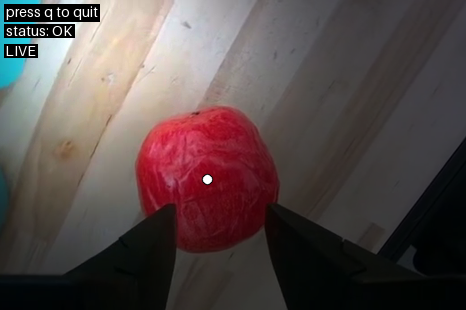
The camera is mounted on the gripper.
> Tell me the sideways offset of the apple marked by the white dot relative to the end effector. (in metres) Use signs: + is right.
-0.006
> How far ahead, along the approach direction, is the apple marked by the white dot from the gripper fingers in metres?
0.023
